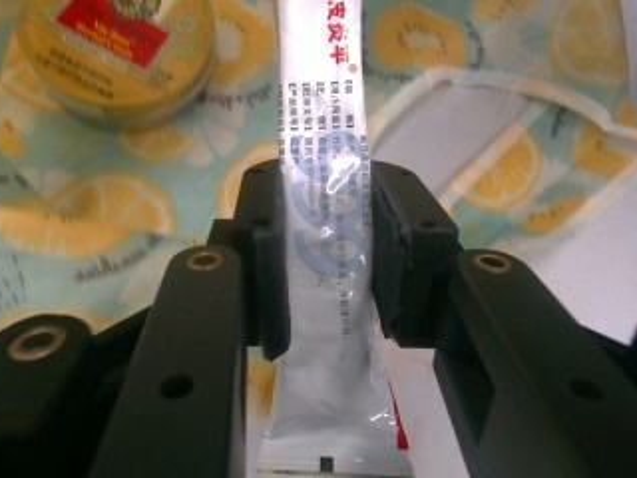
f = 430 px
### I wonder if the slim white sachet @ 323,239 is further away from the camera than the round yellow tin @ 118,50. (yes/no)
No

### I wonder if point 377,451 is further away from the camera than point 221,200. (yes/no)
No

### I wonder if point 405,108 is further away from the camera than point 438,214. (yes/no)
Yes

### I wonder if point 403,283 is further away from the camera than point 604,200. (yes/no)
No

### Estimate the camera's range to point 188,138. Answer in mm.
170 millimeters or so.

